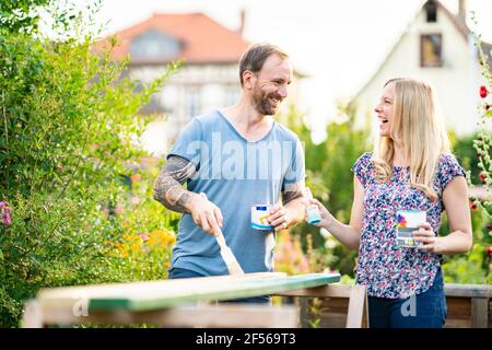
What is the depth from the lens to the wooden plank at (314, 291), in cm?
412.9
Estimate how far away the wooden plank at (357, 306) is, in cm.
381.9
